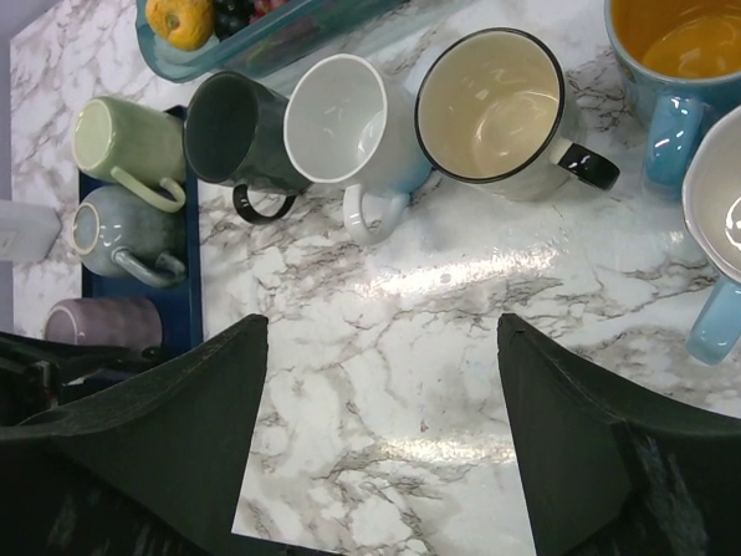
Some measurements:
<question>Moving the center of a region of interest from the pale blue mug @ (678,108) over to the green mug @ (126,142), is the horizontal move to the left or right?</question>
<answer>left</answer>
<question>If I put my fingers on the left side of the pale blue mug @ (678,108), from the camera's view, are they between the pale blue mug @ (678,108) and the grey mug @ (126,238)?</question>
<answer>yes</answer>
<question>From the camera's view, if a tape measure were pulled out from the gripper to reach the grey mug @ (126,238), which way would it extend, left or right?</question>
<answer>left</answer>
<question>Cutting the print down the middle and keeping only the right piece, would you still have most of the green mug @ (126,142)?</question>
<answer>no</answer>
